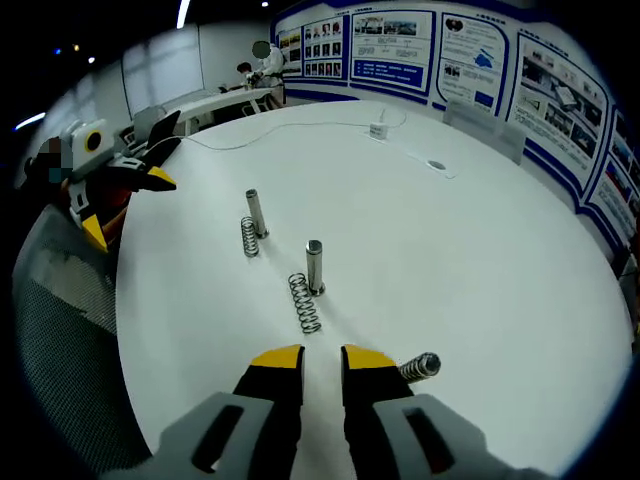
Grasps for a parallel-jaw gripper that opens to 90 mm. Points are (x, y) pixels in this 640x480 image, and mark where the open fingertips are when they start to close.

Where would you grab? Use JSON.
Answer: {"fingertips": [[238, 218], [276, 213]]}

